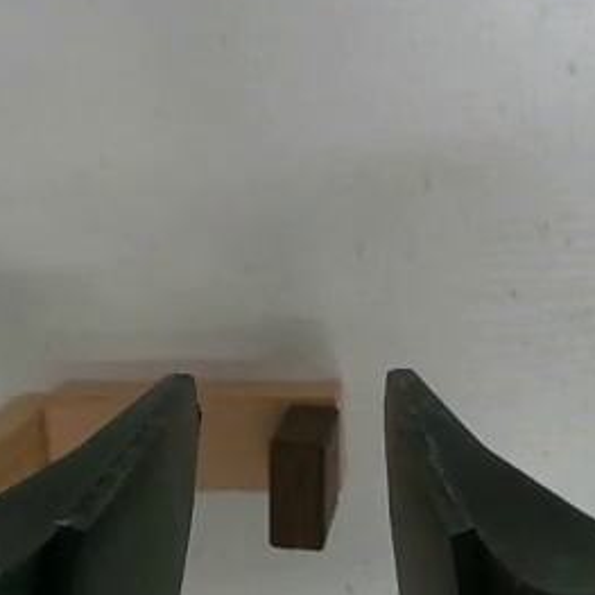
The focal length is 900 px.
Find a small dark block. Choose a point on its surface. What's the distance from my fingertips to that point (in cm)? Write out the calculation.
Where the fingertips would meet: at (290, 391), depth ~ 14.9 cm
Small dark block: at (304, 462), depth ~ 22.8 cm
Ahead = object depth - fingertip depth = 22.8 - 14.9 = 7.9 cm
Right of the fingertips ~ 0.1 cm
Down from the fingertips ~ 2.8 cm
Distance = sqrt(ahead**2 + right**2 + down**2) = sqrt(7.9**2 + 0.1**2 + 2.8**2) = 8.4 cm
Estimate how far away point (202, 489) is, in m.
0.266
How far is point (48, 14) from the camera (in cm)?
25.9
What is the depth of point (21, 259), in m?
0.275
